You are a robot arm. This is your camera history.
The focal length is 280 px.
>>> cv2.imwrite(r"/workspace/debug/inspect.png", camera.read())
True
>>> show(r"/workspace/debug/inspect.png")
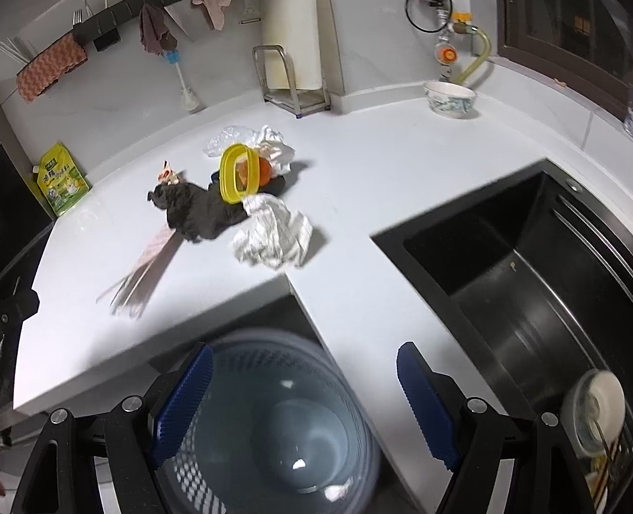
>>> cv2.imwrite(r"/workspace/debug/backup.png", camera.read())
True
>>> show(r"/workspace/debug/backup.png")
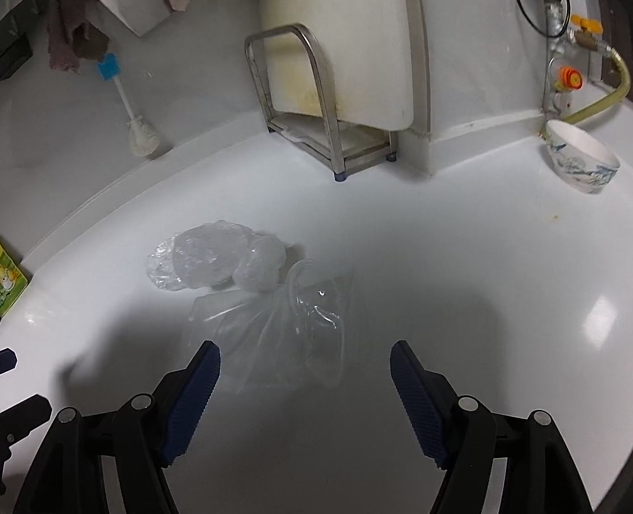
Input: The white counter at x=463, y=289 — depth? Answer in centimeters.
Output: Approximately 17.8 cm.
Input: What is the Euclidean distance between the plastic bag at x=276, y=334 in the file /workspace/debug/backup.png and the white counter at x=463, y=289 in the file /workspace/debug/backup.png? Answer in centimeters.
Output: The distance is about 13.4 cm.
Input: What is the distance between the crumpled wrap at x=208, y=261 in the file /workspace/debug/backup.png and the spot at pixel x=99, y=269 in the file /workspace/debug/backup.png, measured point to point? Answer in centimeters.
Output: Somewhere around 22.0 cm.
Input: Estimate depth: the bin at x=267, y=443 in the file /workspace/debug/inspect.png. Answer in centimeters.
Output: Roughly 44.0 cm.
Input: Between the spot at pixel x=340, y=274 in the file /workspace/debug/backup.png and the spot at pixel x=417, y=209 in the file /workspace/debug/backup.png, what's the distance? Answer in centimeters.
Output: About 10.1 cm.
